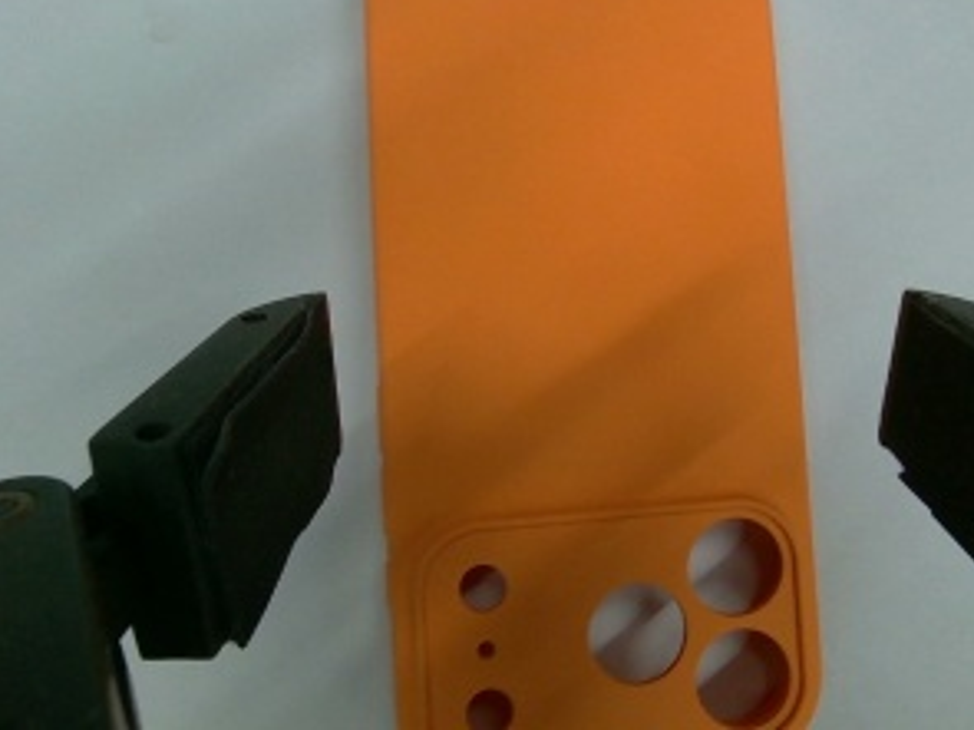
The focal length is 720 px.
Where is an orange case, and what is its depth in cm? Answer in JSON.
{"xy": [589, 371], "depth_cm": 12.5}
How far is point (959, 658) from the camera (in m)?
0.144
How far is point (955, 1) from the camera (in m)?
0.153
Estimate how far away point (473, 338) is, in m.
0.123
